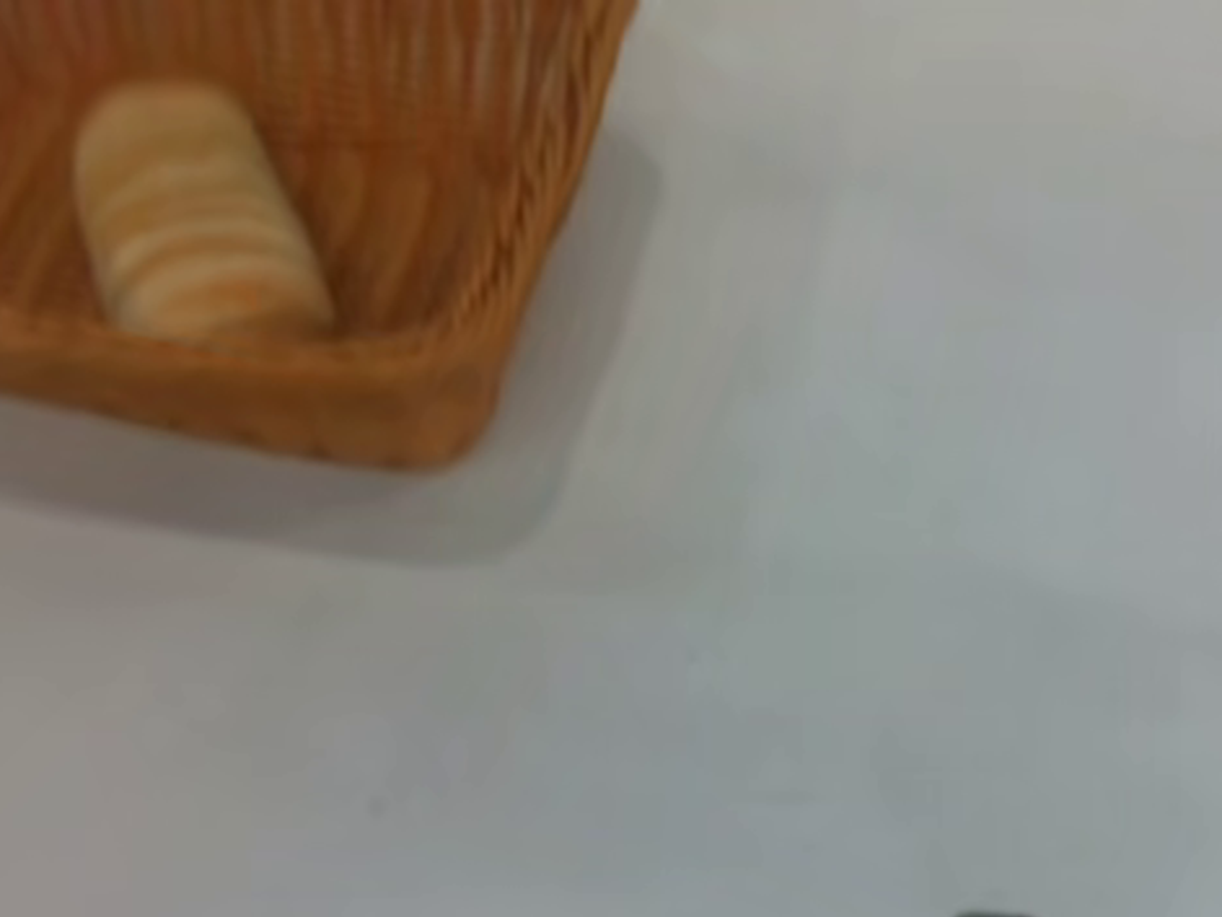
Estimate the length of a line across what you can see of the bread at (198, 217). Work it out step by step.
Actual span ≈ 6.6 cm
Endpoints: (87, 248), (285, 194)
Span in pixels = √((285 − 87)² + (248 − 194)²) = 205 px
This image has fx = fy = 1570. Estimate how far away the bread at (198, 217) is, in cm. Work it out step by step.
Distance = focal length × actual span / span in pixels = 1570 × 6.6 / 205 = 50.5 cm
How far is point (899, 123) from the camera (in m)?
0.62
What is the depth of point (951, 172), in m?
0.61
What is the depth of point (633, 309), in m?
0.57
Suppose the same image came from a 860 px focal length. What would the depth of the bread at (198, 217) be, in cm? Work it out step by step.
Distance = focal length × actual span / span in pixels = 860 × 6.6 / 205 = 27.7 cm
